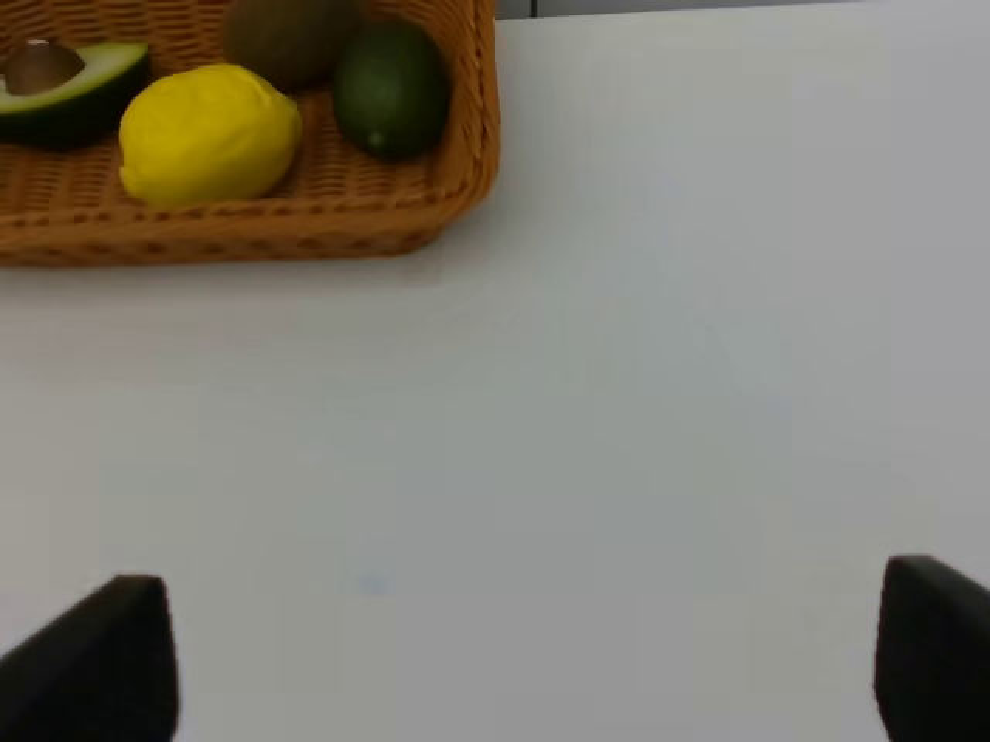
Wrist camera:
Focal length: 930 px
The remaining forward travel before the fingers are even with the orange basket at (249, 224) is 30.5 centimeters.
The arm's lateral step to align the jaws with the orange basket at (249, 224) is 10.9 centimeters left.
